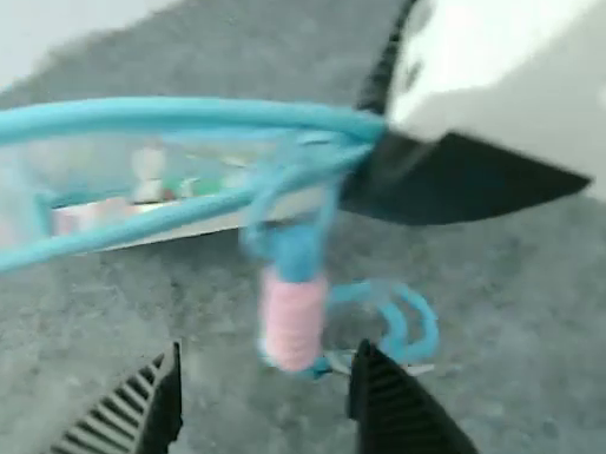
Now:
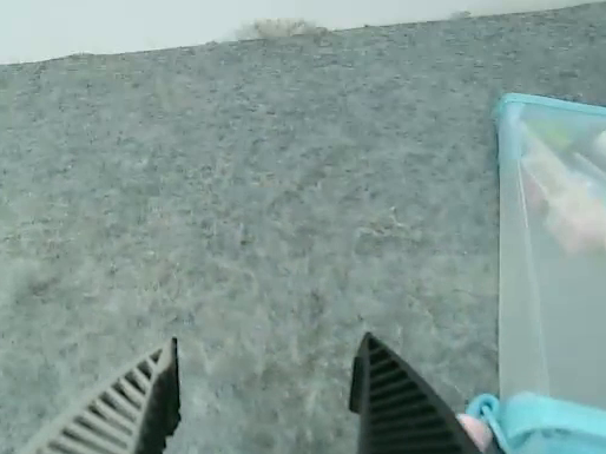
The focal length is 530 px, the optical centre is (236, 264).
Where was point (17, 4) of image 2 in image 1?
out of view
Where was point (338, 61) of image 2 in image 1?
[134, 49]
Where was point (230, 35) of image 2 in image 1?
[28, 61]
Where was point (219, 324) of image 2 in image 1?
[108, 336]
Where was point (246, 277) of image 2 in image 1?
[117, 286]
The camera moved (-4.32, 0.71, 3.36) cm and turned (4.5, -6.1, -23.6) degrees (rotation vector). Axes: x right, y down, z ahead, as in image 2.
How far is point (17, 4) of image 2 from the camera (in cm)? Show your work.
Same point in image 1: out of view, so can't triangulate
Depth: about 38.3 cm
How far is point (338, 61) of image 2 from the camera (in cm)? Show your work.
Same point in image 1: (134, 49)
Lens distortion: small
Corrected for the turn = (134, 49) rotated by (-4.5, 6.1, 23.6) degrees = (275, 86)
Disparity in x = 275 - 338 = -63 px
Pixels from centre = 275 - 236 = 39 px
Depth = (focal length * move right - pixels from centre * move ahead) / disparity = (530 * (-4.32) - 39 * 3.36) / (-63) = (-2289.6 - 131.04) / (-63) = -2420.64 / (-63) = 38.4 cm
